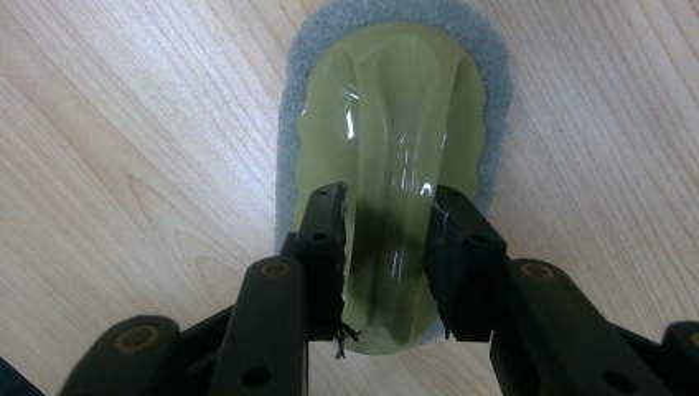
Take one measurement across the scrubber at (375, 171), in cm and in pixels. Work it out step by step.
True size ≈ 8.9 cm
Opposite edges: (279, 156), (490, 189)
Size in the image = sqrt((490 - 279)^2 + (189 - 156)^2) = 214 px
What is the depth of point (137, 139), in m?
0.150
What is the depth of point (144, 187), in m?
0.156
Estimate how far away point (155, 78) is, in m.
0.142
